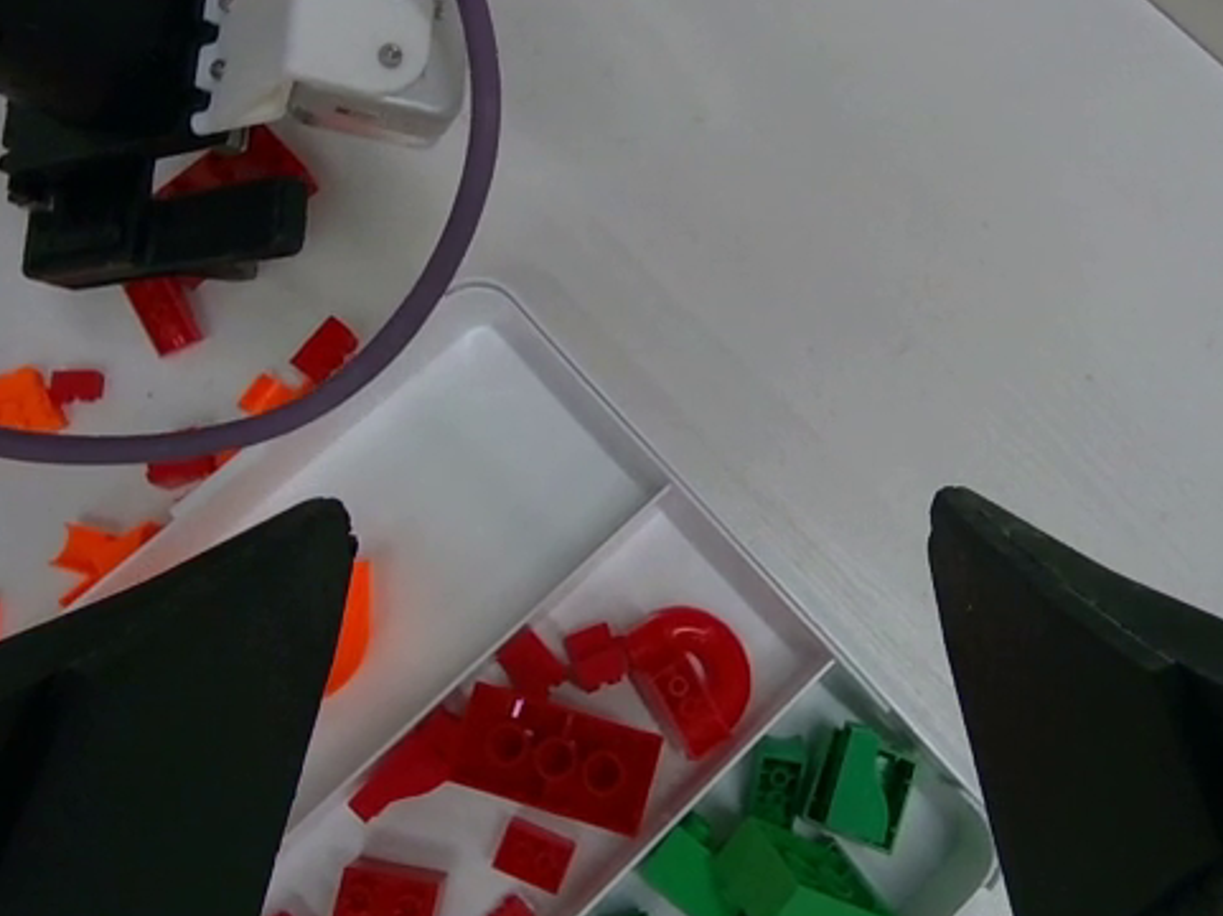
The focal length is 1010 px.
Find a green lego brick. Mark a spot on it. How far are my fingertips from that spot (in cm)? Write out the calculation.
Where the fingertips would meet: at (638, 516), depth ≈ 14.9 cm
Green lego brick: at (677, 868), depth ≈ 31.3 cm
Forward = object depth - fingertip depth = 31.3 - 14.9 = 16.4 cm
Right of the fingertips ≈ 0.6 cm
Down from the fingertips ≈ 13.2 cm
Distance = √(forward² + right² + down²) = √(16.4² + 0.6² + 13.2²) = 21.1 cm
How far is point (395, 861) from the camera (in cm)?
33.8
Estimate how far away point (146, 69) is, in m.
0.27
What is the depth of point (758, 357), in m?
0.40
